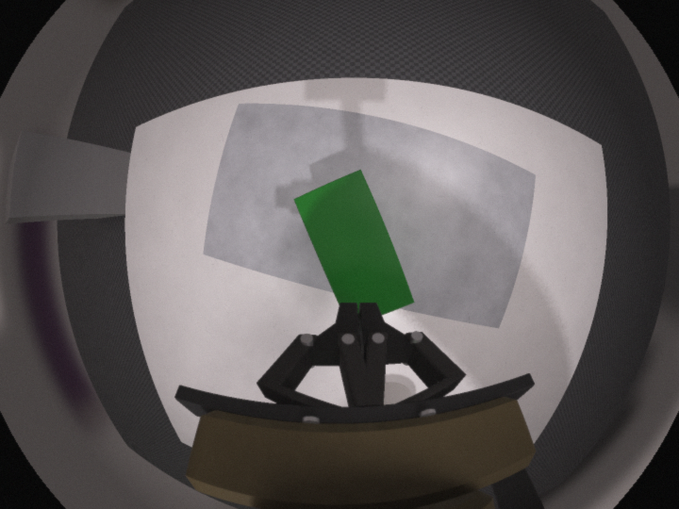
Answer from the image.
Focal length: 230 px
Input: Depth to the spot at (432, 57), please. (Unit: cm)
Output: 98.8 centimeters
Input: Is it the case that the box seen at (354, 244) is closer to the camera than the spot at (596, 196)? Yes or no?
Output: yes
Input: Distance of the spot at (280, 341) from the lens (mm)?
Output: 274 millimeters
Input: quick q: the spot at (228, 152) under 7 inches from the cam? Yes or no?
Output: no
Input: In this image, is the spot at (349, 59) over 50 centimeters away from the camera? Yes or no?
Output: yes
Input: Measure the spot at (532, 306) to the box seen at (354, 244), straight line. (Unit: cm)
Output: 27.6 centimeters
